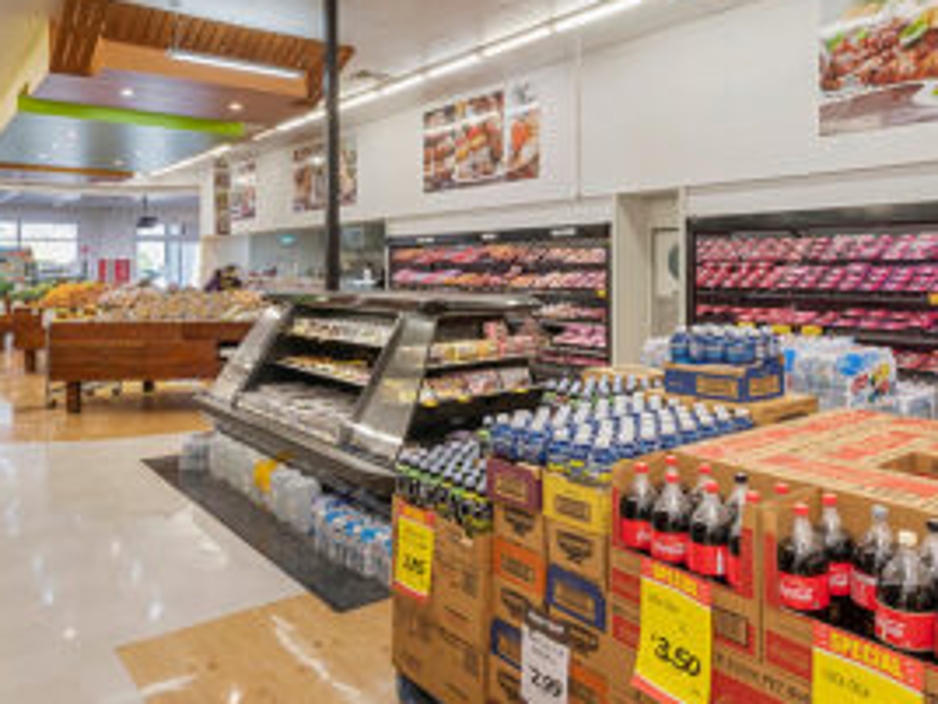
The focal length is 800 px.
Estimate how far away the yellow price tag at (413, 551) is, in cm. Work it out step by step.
Edges: (415, 506), (412, 596)
Real span ≈ 30.7 cm
Apparent span = √((415 - 412)² + (596 - 506)²) = 90 px
Depth = focal length · real span / apparent span = 800 · 30.7 / 90 = 272.9 cm
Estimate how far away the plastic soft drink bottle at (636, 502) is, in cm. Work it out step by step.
Edges: (640, 460), (632, 551)
Real span ≈ 23.4 cm
Apparent span = √((640 - 632)² + (551 - 460)²) = 91 px
Depth = focal length · real span / apparent span = 800 · 23.4 / 91 = 205.7 cm
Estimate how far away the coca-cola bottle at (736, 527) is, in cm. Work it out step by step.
Edges: (738, 473), (732, 581)
Real span ≈ 25.0 cm
Apparent span = √((738 - 732)² + (581 - 473)²) = 108 px
Depth = focal length · real span / apparent span = 800 · 25.0 / 108 = 185.2 cm
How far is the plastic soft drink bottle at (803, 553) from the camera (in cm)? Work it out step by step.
Edges: (803, 503), (803, 613)
Real span ≈ 23.2 cm
Apparent span = 613 - 503 = 110 px
Depth = focal length · real span / apparent span = 800 · 23.2 / 110 = 168.7 cm
